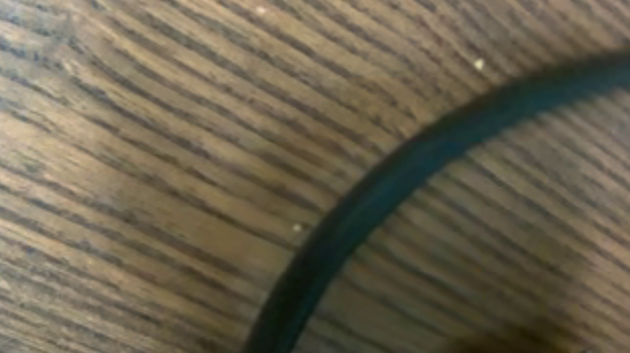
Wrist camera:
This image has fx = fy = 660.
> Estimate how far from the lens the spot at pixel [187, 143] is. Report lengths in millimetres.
84 mm
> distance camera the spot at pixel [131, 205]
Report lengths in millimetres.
83 mm
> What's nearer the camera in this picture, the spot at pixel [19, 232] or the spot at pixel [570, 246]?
the spot at pixel [19, 232]
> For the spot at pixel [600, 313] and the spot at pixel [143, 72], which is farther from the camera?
the spot at pixel [600, 313]
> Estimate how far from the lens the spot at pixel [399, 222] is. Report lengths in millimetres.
96 mm
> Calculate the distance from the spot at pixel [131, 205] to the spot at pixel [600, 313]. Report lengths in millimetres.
77 mm
